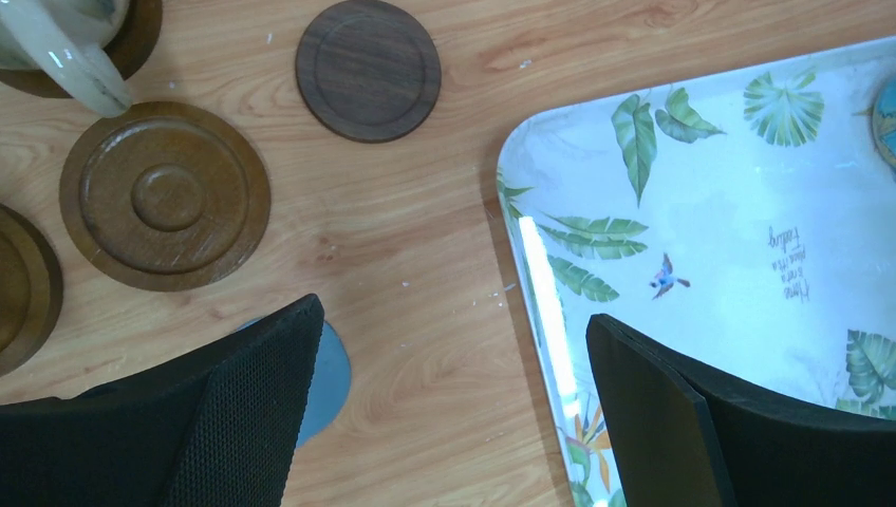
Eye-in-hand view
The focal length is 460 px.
Which side, left or right, should the arm veer to deliberately nudge the cream mug at 57,32?
A. left B. right
A. left
When the gripper slides sideways to push the cream mug at 57,32, which side of the gripper trails, left or right, from the camera's view?
A. right B. left
A. right
